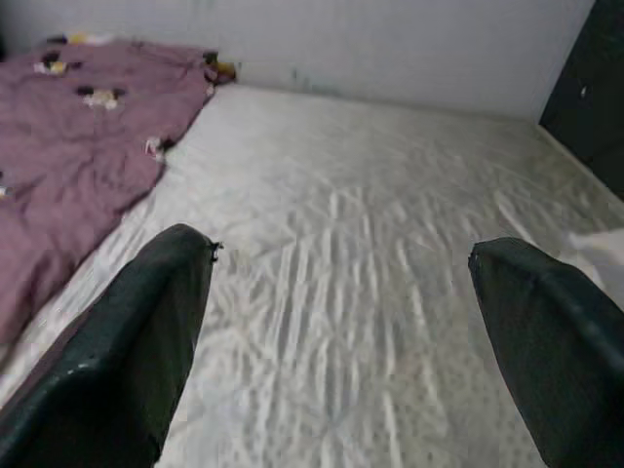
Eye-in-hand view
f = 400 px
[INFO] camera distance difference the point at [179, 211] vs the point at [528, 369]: 65.8 centimeters
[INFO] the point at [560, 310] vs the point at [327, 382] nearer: the point at [560, 310]
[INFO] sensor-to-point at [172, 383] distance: 7.7 centimeters
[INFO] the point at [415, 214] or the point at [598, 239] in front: the point at [598, 239]
